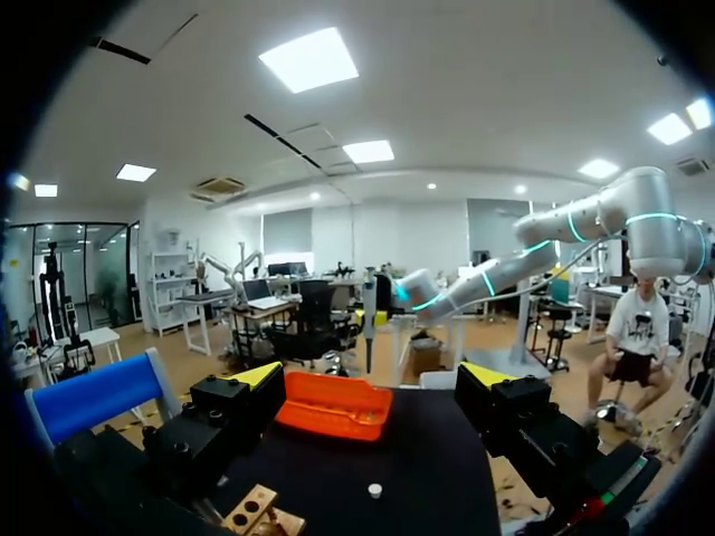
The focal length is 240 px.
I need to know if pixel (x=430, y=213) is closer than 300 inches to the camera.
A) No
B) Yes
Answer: B)
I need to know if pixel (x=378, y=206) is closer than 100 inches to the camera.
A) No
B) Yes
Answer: A)
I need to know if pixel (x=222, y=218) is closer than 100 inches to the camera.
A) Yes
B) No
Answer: B)
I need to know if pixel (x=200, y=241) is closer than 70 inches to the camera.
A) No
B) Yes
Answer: A)
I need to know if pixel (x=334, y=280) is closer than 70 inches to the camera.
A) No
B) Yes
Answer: A)
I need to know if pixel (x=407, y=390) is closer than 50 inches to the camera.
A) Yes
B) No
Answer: A)
